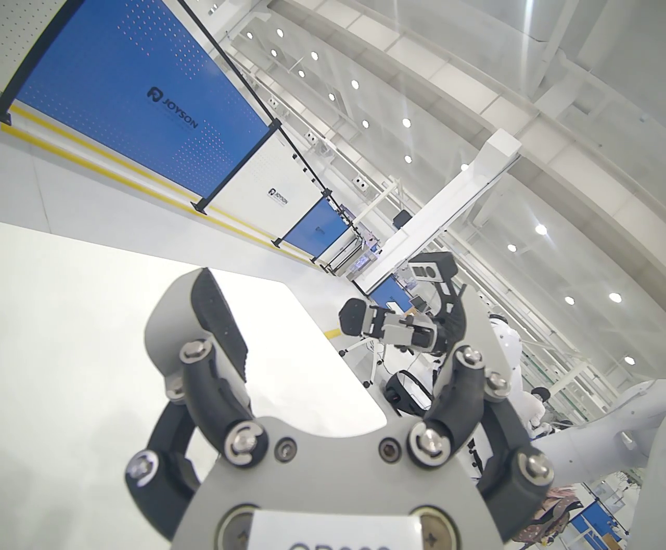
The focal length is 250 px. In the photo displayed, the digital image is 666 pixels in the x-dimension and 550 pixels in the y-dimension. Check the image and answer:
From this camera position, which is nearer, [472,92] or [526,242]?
[472,92]

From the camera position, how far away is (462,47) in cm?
370.0

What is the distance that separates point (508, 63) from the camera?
3336 mm

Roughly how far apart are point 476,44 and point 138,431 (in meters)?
5.415

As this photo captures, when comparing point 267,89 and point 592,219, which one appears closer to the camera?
point 592,219

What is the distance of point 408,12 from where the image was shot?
3.922m

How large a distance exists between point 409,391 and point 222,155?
288.8 cm

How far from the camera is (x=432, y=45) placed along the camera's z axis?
4.030 metres

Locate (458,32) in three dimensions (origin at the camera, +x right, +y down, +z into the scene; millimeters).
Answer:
(1856, -3769, 3557)

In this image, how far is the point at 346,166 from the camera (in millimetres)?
6032

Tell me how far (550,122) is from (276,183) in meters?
4.088

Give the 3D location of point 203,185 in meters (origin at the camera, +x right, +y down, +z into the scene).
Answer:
(-1.299, -0.866, 2.355)

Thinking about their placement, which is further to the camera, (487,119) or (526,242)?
(526,242)

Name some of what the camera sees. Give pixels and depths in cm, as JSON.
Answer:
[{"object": "table", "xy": [78, 312], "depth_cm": 29.0}]

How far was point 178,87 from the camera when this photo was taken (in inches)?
64.37

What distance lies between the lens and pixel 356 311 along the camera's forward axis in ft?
1.134

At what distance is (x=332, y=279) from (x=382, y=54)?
14.674ft

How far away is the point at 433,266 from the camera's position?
1.084 feet
